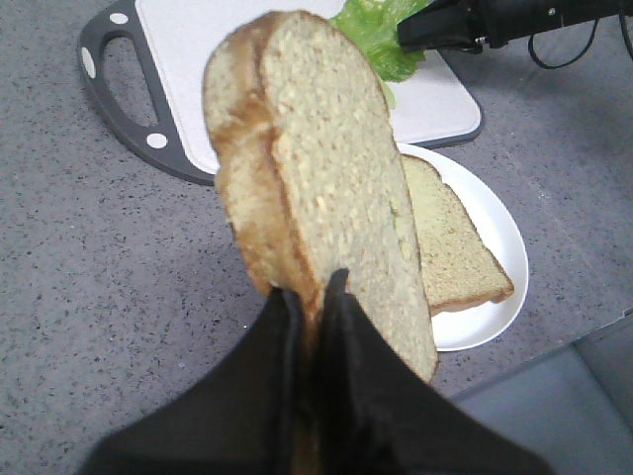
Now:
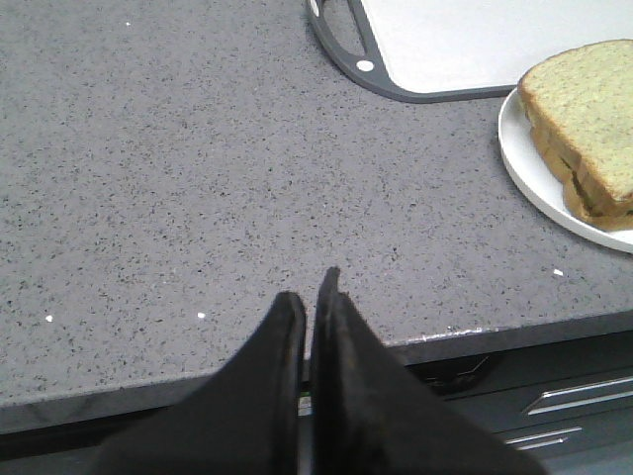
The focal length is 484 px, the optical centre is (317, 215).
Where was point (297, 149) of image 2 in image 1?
[74, 263]
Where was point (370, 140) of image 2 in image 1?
[166, 239]
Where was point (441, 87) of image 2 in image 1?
hidden
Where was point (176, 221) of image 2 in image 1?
out of view
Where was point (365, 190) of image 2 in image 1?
[161, 310]
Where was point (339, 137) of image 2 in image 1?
[128, 239]
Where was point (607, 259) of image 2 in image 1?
hidden
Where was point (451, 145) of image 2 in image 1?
hidden
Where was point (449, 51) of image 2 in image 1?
hidden
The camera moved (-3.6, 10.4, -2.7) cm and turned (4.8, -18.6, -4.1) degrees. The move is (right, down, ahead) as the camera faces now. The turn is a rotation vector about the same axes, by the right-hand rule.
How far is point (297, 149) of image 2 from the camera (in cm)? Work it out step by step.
Match in image 1: (74, 263)
Lens distortion: small
Corrected for the turn = (74, 263) rotated by (-4.8, 18.6, 4.1) degrees = (243, 287)
Disparity in y = 287 − 149 = 138 px
Pixels from centre = 287 − 215 = 72 px
Depth = (focal length × move down − pixels from centre × move ahead) ÷ disparity = (484 × 10.4 − 72 × (-2.7)) ÷ 138 = (5033.6 − (-194.4)) ÷ 138 = 5228 ÷ 138 = 37.9 cm
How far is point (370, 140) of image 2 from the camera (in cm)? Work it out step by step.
Match in image 1: (166, 239)
Lens distortion: small
Corrected for the turn = (166, 239) rotated by (-4.8, 18.6, 4.1) degrees = (325, 273)
Disparity in y = 273 − 140 = 133 px
Pixels from centre = 273 − 215 = 58 px
Depth = (focal length × move down − pixels from centre × move ahead) ÷ disparity = (484 × 10.4 − 58 × (-2.7)) ÷ 133 = (5033.6 − (-156.6)) ÷ 133 = 5190.2 ÷ 133 = 39.0 cm
